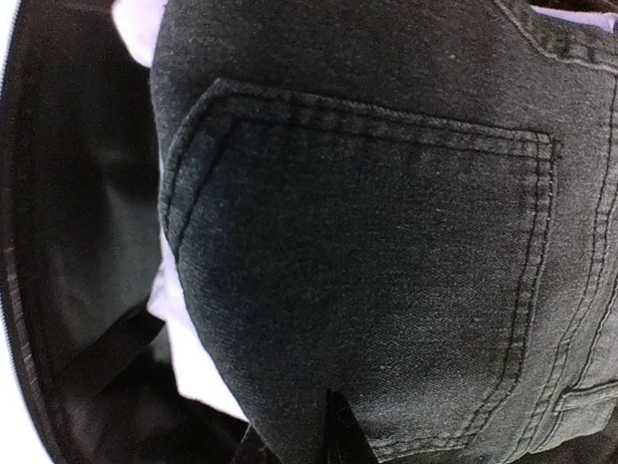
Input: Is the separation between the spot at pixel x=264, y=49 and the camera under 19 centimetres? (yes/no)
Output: Yes.
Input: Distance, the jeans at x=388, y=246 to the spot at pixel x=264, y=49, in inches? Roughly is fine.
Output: Around 3 inches.
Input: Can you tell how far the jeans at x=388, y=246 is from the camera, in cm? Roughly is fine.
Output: Around 10 centimetres.
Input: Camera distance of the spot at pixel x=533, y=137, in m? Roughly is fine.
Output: Around 0.10 metres.
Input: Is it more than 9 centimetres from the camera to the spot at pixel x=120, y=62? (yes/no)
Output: Yes.
